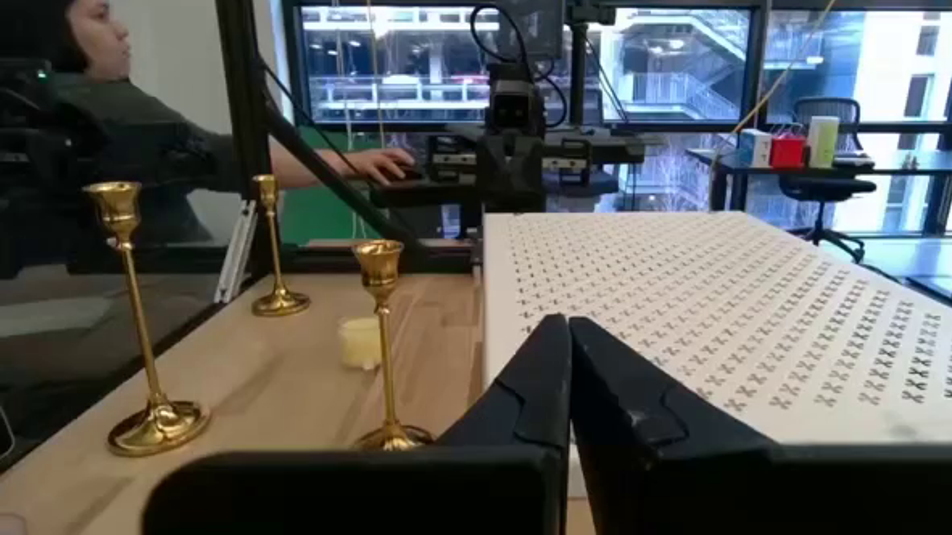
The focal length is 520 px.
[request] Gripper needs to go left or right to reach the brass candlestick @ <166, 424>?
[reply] Left.
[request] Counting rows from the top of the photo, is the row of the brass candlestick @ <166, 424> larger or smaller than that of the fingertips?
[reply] Larger.
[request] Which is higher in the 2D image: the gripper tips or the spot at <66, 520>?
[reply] The gripper tips.
